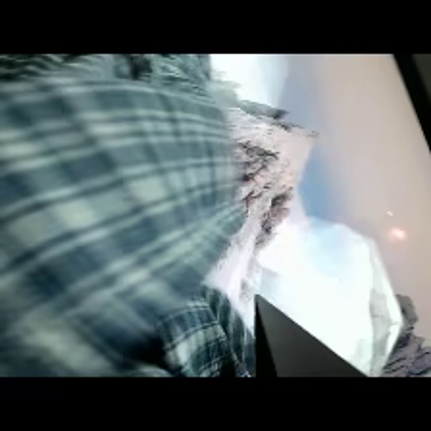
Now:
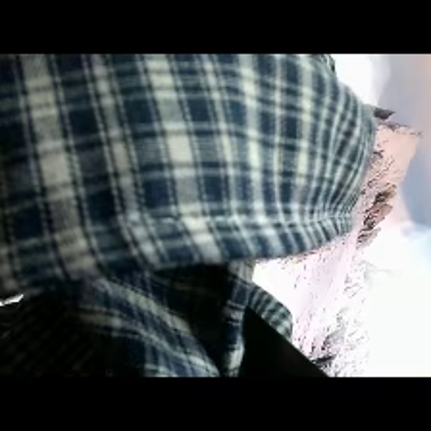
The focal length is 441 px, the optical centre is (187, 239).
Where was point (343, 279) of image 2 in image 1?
[241, 289]
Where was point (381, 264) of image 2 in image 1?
[280, 269]
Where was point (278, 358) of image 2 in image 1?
on the gripper
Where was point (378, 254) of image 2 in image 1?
[276, 260]
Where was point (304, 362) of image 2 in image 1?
on the gripper
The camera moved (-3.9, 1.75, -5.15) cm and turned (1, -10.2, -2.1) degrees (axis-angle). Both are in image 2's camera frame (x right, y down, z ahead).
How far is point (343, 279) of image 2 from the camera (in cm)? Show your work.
Match in image 1: (241, 289)
Lens distortion: small
Corrected for the turn = (241, 289) rotated by (-1, 10.2, 2.1) degrees = (321, 302)
Disparity in y = 302 - 279 = 23 px
Pixels from centre = 302 - 239 = 63 px
Depth = (focal length * move down - pixels from centre * move ahead) / disparity = (441 * 1.75 - 63 * (-5.15)) / 23 = (771.75 - (-324.45)) / 23 = 1096.2 / 23 = 47.7 cm
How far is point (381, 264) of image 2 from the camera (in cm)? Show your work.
Match in image 1: (280, 269)
Lens distortion: small
Corrected for the turn = (280, 269) rotated by (-1, 10.2, 2.1) degrees = (365, 284)
Disparity in y = 284 - 264 = 20 px
Pixels from centre = 284 - 239 = 45 px
Depth = (focal length * move down - pixels from centre * move ahead) / disparity = (441 * 1.75 - 45 * (-5.15)) / 20 = (771.75 - (-231.75)) / 20 = 1003.5 / 20 = 50.2 cm
